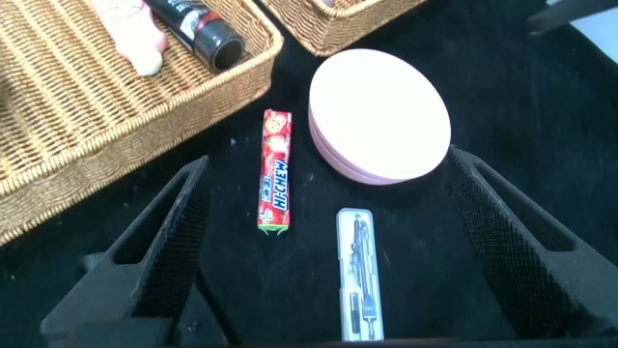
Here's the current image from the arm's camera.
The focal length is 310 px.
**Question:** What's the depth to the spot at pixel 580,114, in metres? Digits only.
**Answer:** 0.489

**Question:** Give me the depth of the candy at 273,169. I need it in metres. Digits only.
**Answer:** 0.303

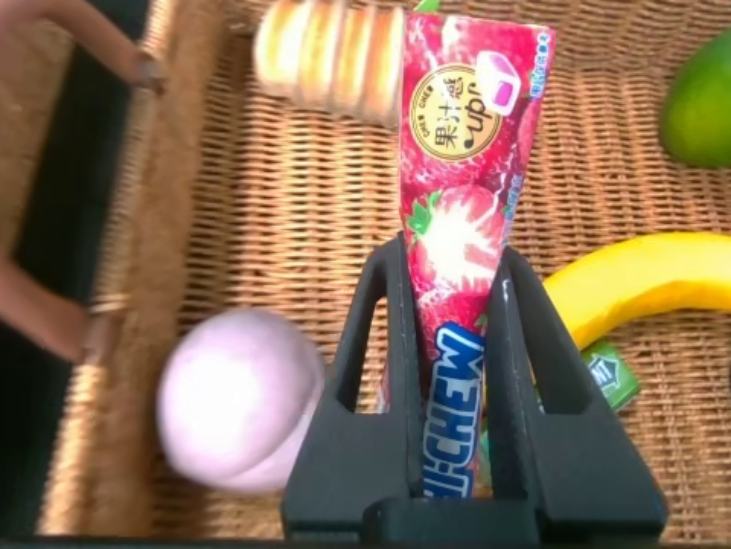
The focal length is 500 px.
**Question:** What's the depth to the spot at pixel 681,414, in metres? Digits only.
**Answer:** 0.231

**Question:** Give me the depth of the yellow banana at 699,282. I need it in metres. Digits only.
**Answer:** 0.213

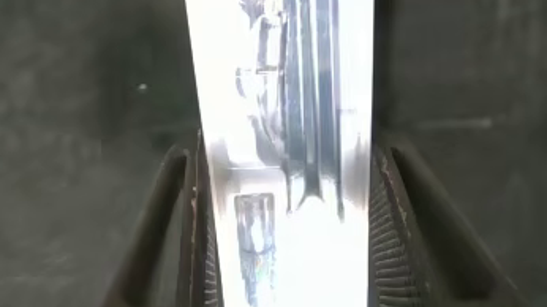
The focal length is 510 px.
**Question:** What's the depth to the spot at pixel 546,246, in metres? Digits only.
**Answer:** 0.136

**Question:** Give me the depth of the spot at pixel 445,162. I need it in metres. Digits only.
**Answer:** 0.125

